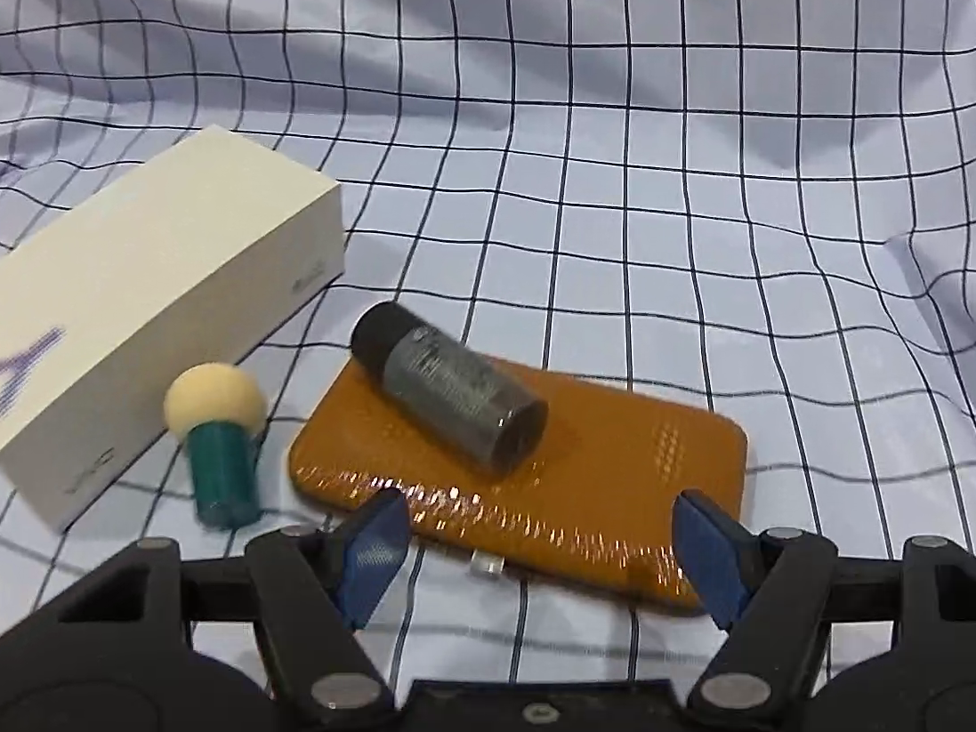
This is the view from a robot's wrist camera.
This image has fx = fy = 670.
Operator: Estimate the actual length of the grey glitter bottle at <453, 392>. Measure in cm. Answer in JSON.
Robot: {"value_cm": 7.3}
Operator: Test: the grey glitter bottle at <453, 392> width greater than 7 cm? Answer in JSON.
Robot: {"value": false}
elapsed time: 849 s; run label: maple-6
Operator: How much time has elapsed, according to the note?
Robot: 849 seconds
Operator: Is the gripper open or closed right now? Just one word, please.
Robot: Open
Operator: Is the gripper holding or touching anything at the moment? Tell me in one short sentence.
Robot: The gripper isn't holding anything.
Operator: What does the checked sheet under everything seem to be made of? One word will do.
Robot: Fabric
